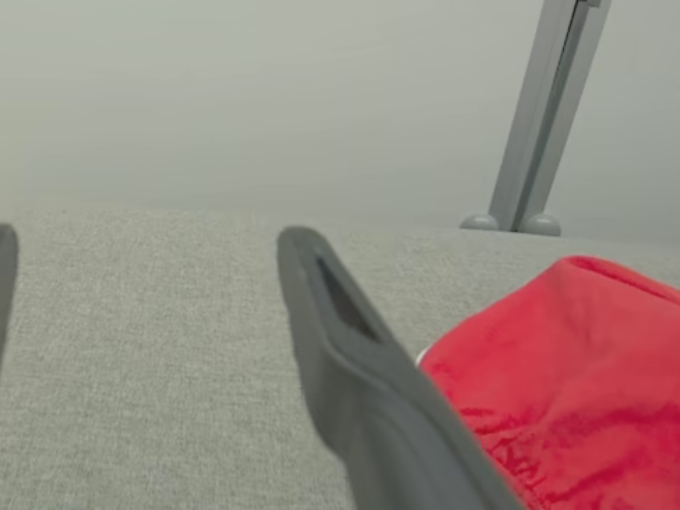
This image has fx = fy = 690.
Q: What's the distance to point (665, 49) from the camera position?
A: 0.756 meters
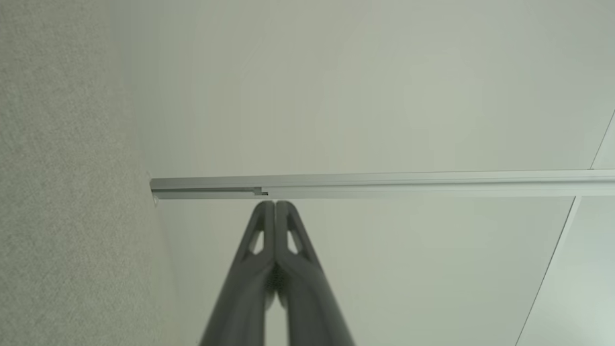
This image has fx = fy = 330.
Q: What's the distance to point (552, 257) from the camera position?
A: 0.916 meters
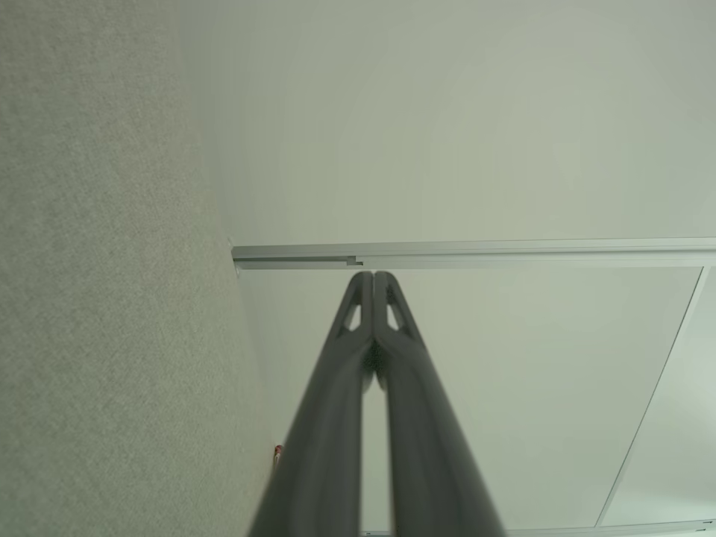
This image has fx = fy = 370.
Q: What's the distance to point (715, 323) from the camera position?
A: 0.815 meters
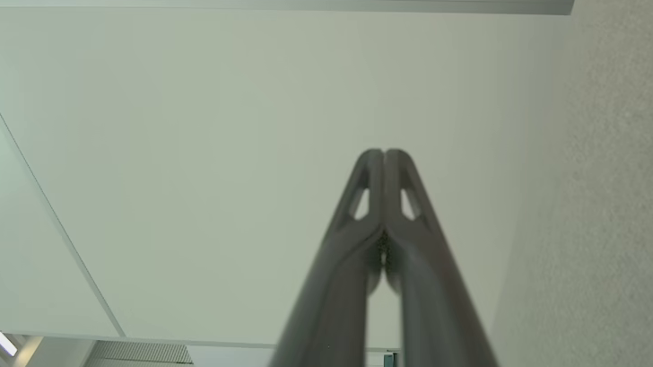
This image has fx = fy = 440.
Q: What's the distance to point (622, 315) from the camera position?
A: 0.241 meters
